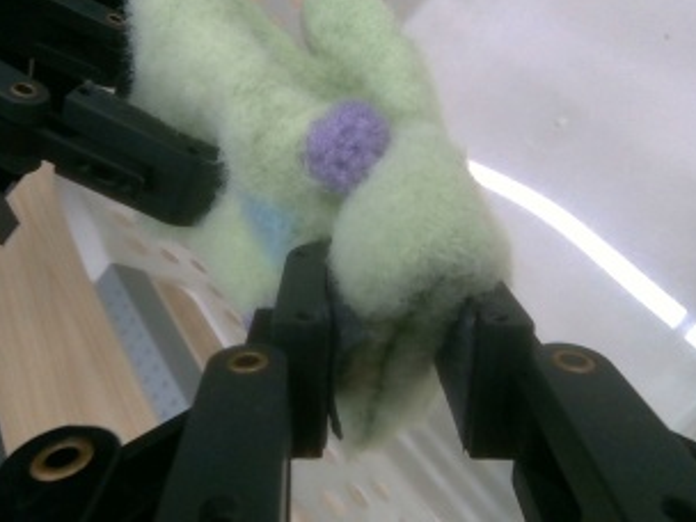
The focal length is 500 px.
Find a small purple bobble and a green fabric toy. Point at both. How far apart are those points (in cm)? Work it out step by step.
Small purple bobble: pixel (349, 136), depth ≈ 8.5 cm
Green fabric toy: pixel (319, 115), depth ≈ 8.7 cm
Offset across the image ≈ 0.7 cm
Depth offset = 8.7 − 8.5 = 0.2 cm
Distance = √(offset across the image² + depth offset²) = √(0.7² + 0.2²) = 0.7 cm
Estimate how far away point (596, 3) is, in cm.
20.1
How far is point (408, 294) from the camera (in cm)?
7.8
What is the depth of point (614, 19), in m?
0.196
